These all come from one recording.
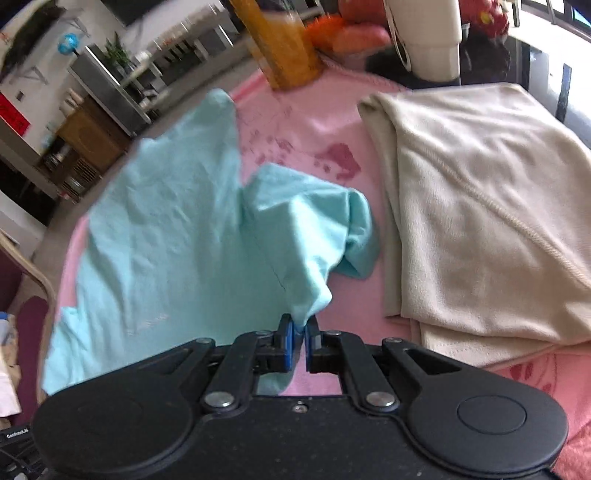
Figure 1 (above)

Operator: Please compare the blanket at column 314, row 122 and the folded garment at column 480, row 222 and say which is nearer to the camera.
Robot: Of the two, the blanket at column 314, row 122 and the folded garment at column 480, row 222, the one nearest the camera is the folded garment.
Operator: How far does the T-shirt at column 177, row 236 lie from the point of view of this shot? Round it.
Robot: From the viewpoint of this photo, the T-shirt at column 177, row 236 is 29 centimeters away.
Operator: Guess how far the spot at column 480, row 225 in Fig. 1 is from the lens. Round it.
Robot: From where the picture was taken, the spot at column 480, row 225 in Fig. 1 is about 14 centimeters away.
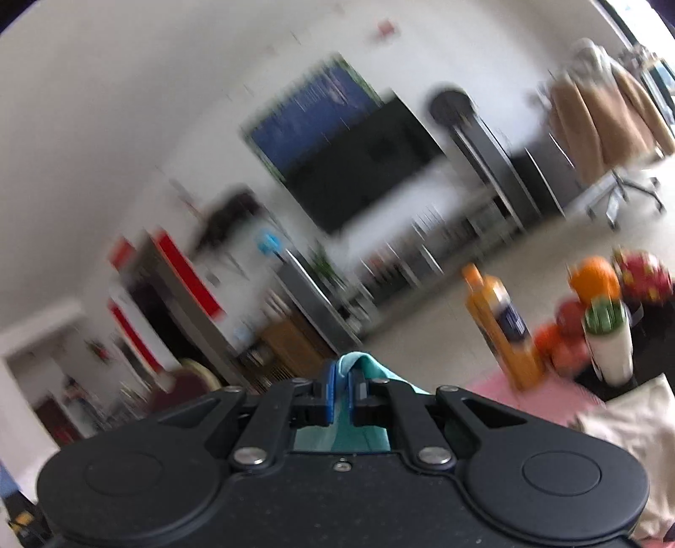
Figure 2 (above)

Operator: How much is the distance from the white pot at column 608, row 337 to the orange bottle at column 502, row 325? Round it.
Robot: Measured point to point, the white pot at column 608, row 337 and the orange bottle at column 502, row 325 are 21 centimeters apart.
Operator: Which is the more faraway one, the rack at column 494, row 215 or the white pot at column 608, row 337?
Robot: Given the rack at column 494, row 215 and the white pot at column 608, row 337, the farther one from the lens is the rack.
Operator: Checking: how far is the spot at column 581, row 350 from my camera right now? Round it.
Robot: The z-distance from the camera to the spot at column 581, row 350 is 48 centimeters.
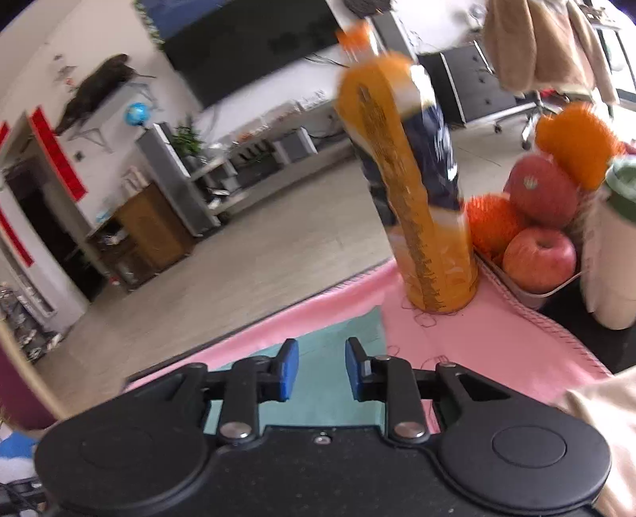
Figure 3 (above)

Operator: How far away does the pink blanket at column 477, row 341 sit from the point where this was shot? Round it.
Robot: The depth at the pink blanket at column 477, row 341 is 28 centimeters.
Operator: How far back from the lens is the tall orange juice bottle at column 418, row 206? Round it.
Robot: The distance between the lens and the tall orange juice bottle at column 418, row 206 is 25 centimeters.
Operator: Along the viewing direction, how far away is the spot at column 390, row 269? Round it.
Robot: In this image, the depth of the spot at column 390, row 269 is roughly 40 centimeters.
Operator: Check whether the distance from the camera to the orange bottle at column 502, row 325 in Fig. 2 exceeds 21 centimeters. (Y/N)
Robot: Y.
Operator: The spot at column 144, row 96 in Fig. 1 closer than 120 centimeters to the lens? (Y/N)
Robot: N.
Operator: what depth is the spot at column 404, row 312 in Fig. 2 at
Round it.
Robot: Along the camera's viewing axis, the spot at column 404, row 312 in Fig. 2 is 263 centimeters out.
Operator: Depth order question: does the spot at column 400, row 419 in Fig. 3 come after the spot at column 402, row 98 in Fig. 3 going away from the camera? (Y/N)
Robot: N.
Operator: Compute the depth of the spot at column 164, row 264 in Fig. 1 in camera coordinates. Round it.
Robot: The spot at column 164, row 264 in Fig. 1 lies at roughly 28 centimeters from the camera.
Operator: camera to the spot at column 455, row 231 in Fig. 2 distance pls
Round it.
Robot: Measured from the camera, the spot at column 455, row 231 in Fig. 2 is 246 centimeters away.
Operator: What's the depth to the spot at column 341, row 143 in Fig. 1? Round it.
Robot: The distance between the lens and the spot at column 341, row 143 in Fig. 1 is 26 centimeters.
